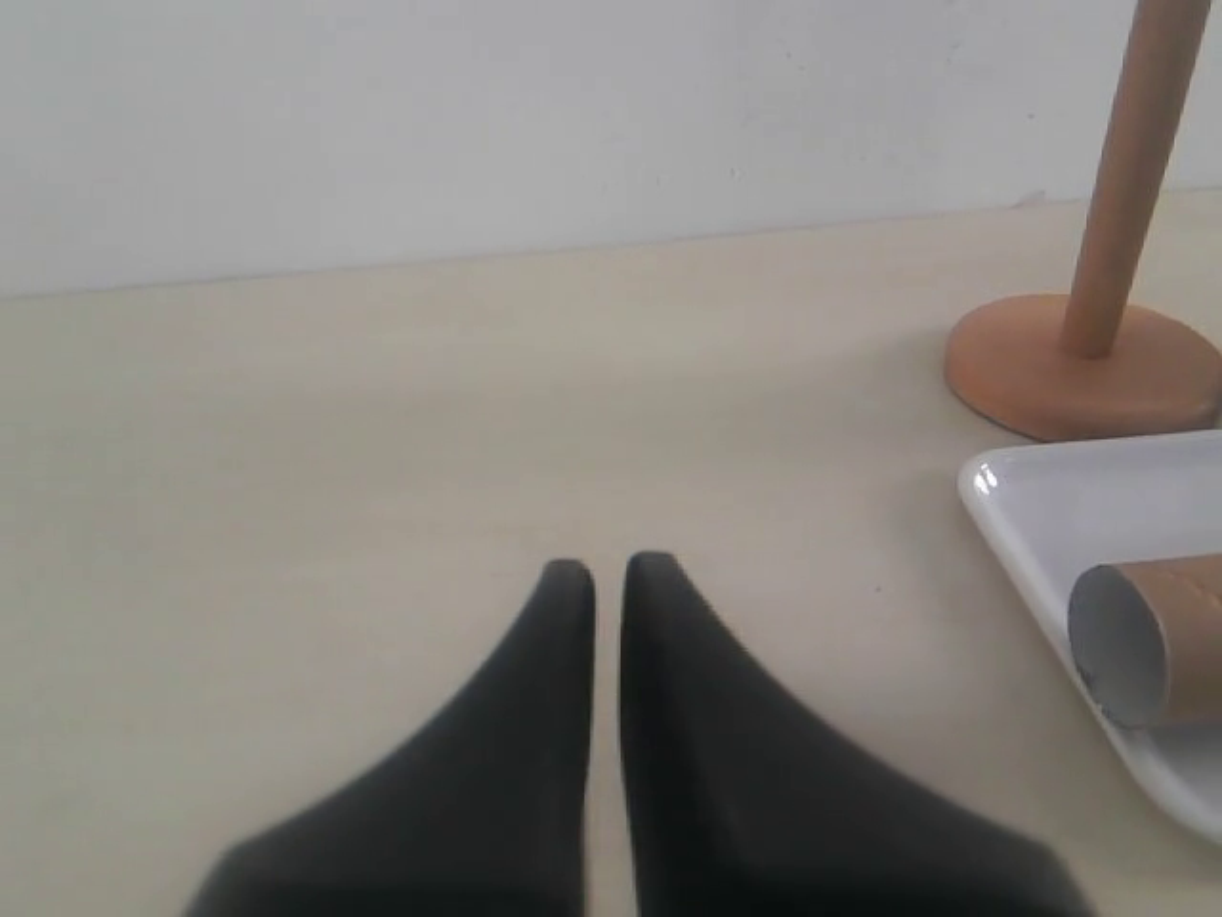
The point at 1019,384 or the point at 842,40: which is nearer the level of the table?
the point at 1019,384

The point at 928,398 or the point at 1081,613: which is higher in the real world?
the point at 1081,613

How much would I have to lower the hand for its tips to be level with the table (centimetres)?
about 17.3 centimeters

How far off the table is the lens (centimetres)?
about 26.4 centimeters

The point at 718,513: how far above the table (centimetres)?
about 0.0 centimeters

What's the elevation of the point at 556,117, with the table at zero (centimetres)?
about 9.7 centimeters

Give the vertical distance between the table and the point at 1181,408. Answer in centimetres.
about 1.5 centimeters

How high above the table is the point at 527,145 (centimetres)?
about 7.9 centimeters

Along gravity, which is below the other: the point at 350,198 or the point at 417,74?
the point at 350,198

